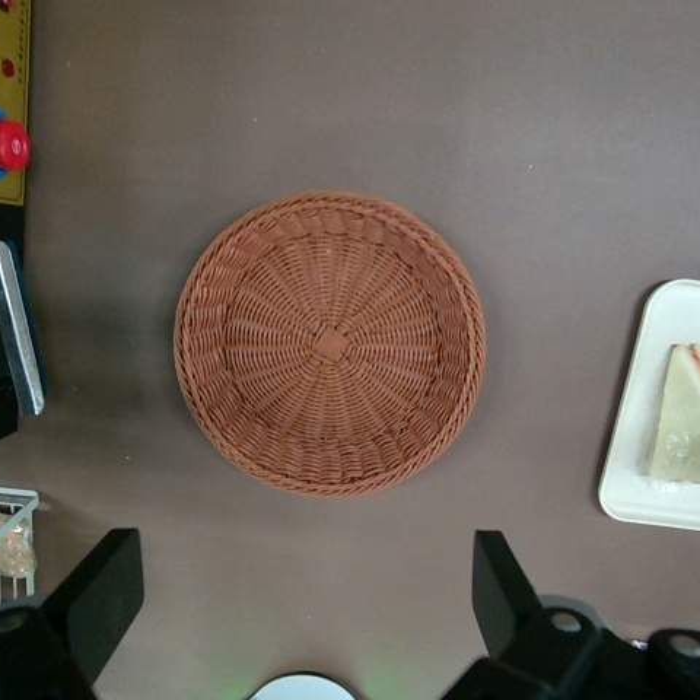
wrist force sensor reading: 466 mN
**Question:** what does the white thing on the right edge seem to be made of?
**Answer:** plastic, by the look of it

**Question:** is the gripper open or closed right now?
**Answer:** it's open, with a wide gap between the two black fingers.

**Question:** Give the straight-line distance between the reddish-brown wicker basket seen at 330,344 and the tool tip. Answer in mm.
**Answer:** 414 millimetres.

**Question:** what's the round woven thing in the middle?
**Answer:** a wicker basket

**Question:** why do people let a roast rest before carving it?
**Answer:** resting lets the juices settle back into the meat so less runs out when you cut it.

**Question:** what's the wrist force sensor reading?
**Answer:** 466 mN

